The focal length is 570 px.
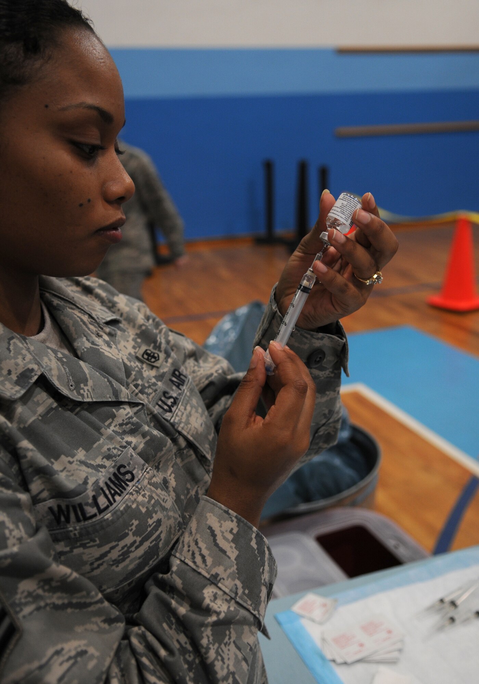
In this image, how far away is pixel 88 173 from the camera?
62cm

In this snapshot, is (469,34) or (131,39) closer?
(131,39)

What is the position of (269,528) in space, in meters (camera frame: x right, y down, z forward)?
(0.08, 0.51, 1.57)

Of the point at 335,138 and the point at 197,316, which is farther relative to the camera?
the point at 335,138

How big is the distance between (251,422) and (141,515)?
0.53 ft

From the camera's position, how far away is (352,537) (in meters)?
1.61

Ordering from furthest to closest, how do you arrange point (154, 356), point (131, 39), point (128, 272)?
point (131, 39), point (128, 272), point (154, 356)

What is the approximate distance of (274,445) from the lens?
2.07 ft

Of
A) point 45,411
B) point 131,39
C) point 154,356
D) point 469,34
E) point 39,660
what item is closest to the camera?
point 39,660

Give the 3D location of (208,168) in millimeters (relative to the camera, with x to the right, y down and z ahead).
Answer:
(-332, -1883, 6184)

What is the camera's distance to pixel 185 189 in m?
6.16

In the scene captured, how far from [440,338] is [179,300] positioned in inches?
78.9

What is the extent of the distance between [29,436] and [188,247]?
19.1 feet

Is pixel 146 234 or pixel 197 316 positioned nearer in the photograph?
pixel 146 234

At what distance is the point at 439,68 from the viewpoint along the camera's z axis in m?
6.55

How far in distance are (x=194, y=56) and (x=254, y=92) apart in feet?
2.43

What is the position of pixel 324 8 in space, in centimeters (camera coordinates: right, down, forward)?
(88, -345, 588)

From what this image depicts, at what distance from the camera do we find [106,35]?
524 cm

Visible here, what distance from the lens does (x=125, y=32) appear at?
210 inches

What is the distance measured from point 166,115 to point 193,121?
0.28m

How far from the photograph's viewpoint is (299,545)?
145 centimetres

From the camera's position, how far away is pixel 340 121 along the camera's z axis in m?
6.48

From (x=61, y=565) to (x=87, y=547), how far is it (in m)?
0.06
